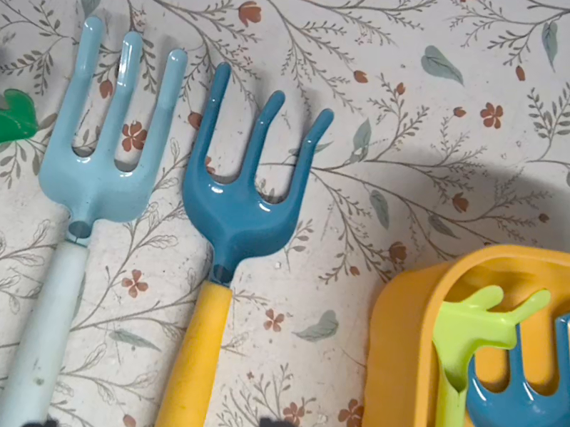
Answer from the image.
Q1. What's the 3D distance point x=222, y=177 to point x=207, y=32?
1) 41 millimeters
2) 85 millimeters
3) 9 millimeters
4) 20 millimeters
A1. 2

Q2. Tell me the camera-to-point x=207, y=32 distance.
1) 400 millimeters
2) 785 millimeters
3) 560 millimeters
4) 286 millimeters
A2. 4

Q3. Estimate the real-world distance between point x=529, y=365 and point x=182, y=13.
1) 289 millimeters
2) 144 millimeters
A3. 1

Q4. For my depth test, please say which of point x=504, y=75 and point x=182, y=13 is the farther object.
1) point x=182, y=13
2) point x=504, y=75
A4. 2

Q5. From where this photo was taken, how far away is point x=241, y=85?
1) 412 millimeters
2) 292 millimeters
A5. 2

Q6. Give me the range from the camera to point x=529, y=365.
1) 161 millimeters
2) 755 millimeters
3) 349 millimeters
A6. 3

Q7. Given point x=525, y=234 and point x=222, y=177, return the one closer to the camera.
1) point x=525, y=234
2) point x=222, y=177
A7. 2

